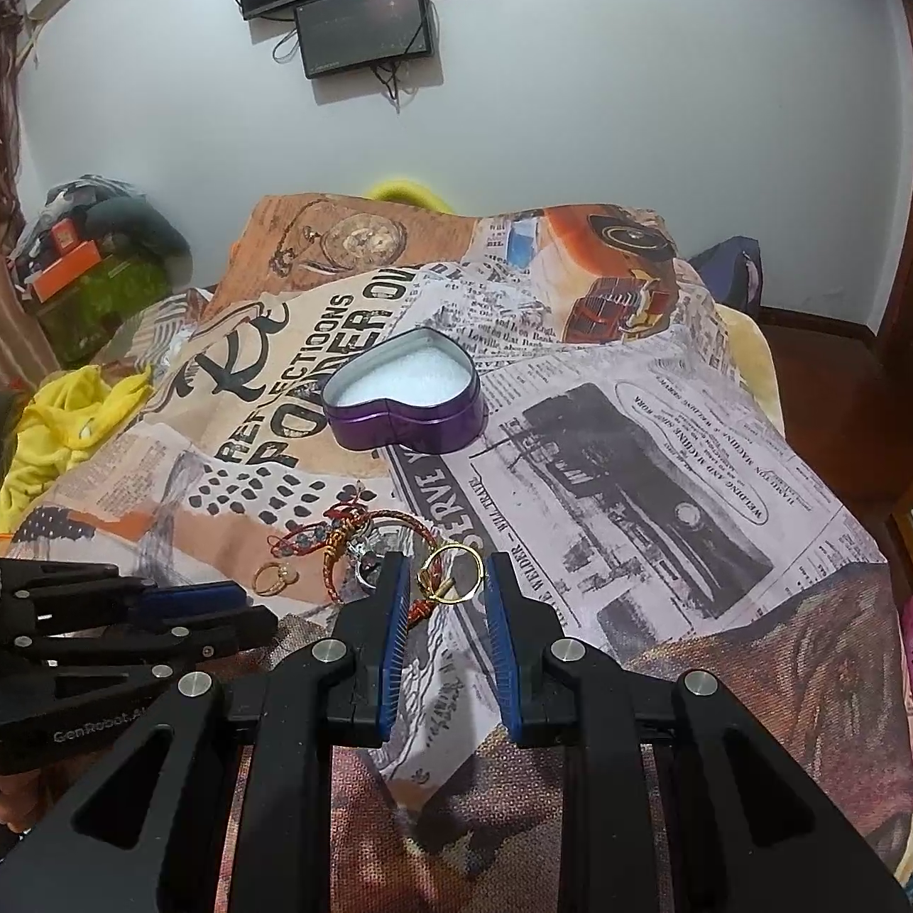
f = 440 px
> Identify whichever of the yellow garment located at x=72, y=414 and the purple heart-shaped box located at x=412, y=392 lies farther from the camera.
The yellow garment.
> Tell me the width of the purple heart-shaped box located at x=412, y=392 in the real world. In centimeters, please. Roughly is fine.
10 centimeters.
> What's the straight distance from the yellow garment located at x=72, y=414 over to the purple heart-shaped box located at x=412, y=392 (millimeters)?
604 millimeters.
